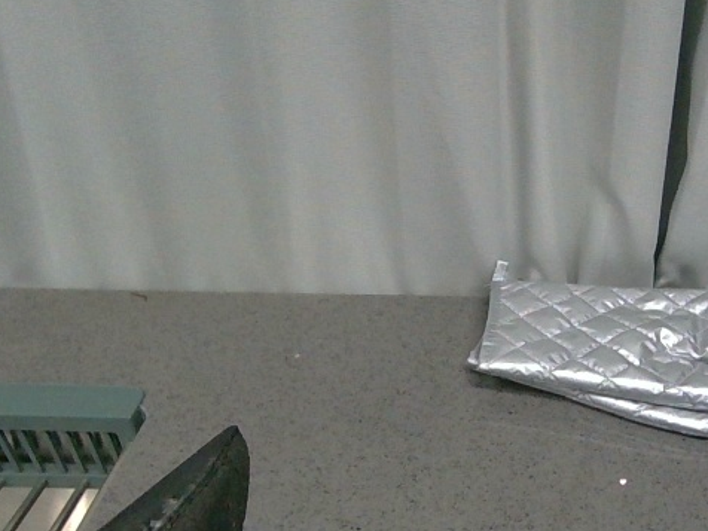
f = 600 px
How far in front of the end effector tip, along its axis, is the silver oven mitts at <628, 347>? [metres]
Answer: The silver oven mitts at <628, 347> is 0.359 m ahead.
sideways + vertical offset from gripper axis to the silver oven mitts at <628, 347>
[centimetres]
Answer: To line the gripper up with the silver oven mitts at <628, 347> in its own frame, it should move 15.9 cm to the right and 20.2 cm down.
